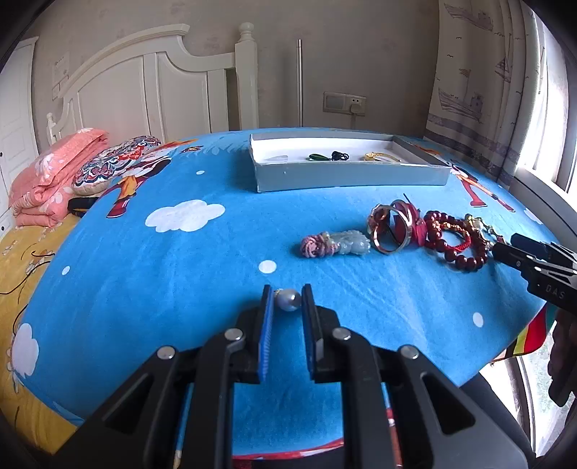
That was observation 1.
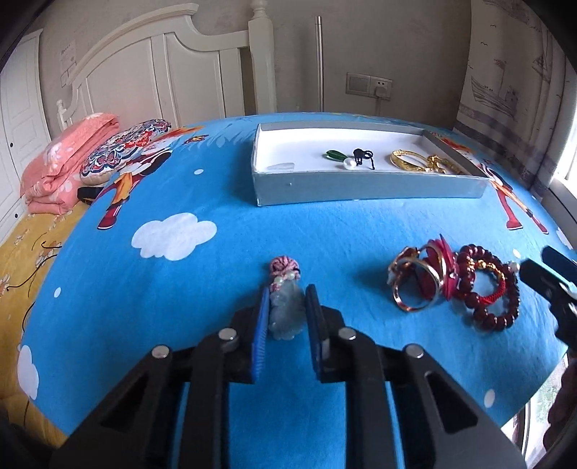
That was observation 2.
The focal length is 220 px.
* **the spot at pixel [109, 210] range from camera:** 22 cm
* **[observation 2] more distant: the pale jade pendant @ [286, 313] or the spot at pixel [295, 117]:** the spot at pixel [295, 117]
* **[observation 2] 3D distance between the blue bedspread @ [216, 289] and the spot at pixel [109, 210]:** 21 cm
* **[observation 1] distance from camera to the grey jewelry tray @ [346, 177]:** 25 cm
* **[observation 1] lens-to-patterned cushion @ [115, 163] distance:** 50 cm
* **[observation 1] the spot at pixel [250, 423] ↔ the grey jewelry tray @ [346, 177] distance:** 25 cm
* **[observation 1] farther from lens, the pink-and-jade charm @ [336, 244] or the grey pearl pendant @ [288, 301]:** the pink-and-jade charm
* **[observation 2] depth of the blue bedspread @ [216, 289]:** 14 cm
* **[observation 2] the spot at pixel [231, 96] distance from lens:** 72 cm
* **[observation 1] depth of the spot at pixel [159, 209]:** 22 cm
